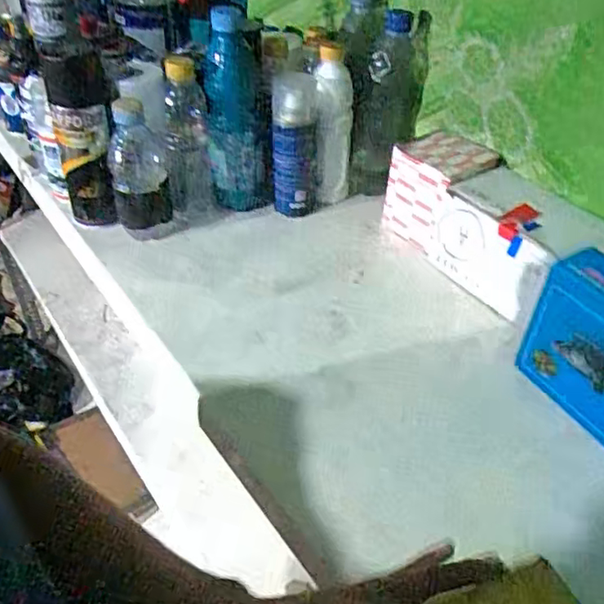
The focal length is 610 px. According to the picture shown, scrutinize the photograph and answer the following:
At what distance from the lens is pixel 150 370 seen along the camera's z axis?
3.777 feet

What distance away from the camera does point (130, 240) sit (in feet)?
2.285

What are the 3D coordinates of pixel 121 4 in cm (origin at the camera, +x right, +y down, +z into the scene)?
(-26.1, -42.9, 87.6)

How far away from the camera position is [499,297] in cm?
62.8

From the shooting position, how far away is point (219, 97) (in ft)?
2.177

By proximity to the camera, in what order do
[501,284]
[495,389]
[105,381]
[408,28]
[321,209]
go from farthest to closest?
[105,381] > [321,209] > [408,28] > [501,284] > [495,389]

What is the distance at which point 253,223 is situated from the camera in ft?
2.441

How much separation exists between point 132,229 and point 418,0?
432mm

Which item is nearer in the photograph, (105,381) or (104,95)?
(104,95)

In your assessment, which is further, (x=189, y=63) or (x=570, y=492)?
(x=189, y=63)

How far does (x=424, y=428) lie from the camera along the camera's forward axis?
1.720ft

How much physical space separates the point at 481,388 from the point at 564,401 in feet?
0.231

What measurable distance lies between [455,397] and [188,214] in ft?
1.228

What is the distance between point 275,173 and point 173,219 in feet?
0.433

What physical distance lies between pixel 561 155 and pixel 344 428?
36.1 centimetres

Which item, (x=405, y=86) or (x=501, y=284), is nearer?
(x=501, y=284)

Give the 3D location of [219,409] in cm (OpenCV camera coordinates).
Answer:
(-7.3, 9.5, 53.4)

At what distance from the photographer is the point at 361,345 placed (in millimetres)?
607

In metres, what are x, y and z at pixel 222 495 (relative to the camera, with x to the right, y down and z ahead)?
(-0.134, 0.327, 1.024)

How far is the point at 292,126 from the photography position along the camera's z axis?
2.252ft

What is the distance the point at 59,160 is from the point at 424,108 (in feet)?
1.399

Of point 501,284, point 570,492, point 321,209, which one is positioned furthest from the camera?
point 321,209

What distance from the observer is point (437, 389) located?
0.561 m
